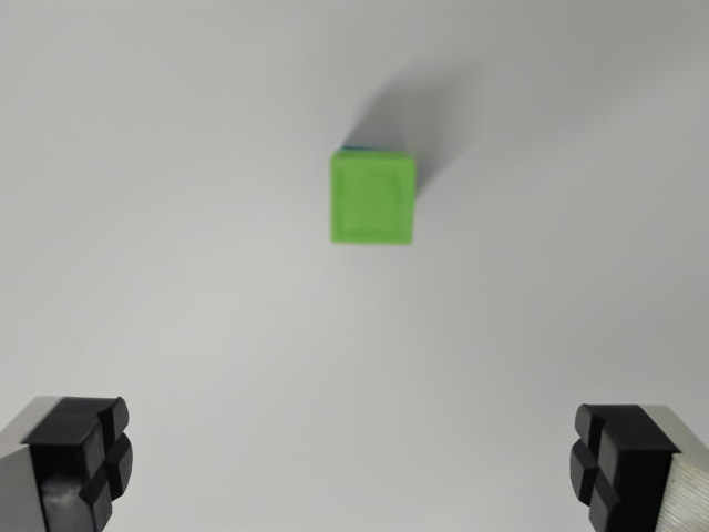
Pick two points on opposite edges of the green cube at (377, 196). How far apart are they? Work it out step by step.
True size: about 5.3 cm
Opposite edges: (331, 196), (414, 196)
Size in pixels = 414 - 331 = 83 px
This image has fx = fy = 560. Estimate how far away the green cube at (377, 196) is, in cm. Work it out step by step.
Depth = focal length * true size / size in pixels = 560 * 5.3 / 83 = 35.8 cm
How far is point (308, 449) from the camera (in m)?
0.527
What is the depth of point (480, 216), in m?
0.462
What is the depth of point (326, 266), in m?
0.476
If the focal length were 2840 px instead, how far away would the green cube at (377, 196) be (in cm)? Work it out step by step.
Depth = focal length * true size / size in pixels = 2840 * 5.3 / 83 = 181.3 cm
